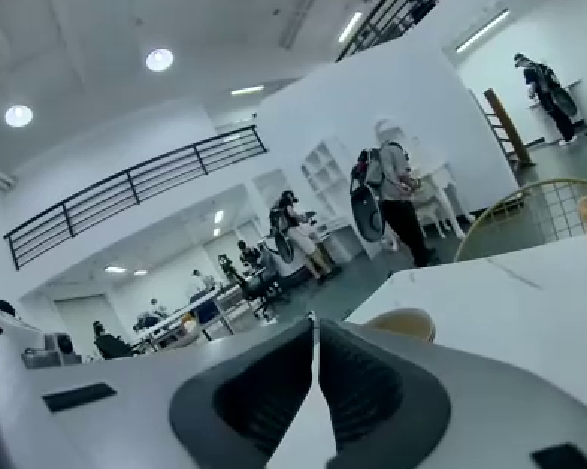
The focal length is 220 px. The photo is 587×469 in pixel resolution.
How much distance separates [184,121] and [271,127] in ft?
7.397

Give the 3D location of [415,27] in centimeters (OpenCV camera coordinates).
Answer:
(187.4, -327.1, 238.3)

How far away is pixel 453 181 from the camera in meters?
2.023

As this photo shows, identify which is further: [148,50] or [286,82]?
[286,82]

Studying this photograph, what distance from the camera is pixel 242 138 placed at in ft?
16.596

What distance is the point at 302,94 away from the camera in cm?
331.8

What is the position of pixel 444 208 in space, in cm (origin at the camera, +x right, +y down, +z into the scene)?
(149.2, -23.8, 193.1)

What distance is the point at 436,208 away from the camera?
2.155m

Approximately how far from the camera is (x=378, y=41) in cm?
326.5

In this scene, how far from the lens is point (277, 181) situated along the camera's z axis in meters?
5.134

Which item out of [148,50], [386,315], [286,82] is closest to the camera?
[386,315]

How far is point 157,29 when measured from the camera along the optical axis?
347.1 cm

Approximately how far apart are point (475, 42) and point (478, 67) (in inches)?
19.74

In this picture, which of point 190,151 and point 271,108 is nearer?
point 271,108

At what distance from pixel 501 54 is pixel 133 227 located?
297.30 inches

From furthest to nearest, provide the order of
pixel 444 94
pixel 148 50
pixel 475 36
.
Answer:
pixel 148 50 > pixel 475 36 > pixel 444 94

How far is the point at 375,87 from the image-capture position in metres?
2.292

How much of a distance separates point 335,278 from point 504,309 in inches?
119.98

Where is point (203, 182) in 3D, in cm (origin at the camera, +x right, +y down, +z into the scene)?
(-189.9, -105.4, 455.2)

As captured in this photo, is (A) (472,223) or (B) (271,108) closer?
(A) (472,223)

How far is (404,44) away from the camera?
69.55 inches

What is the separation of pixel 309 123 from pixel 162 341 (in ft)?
13.206

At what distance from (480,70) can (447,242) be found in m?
3.703
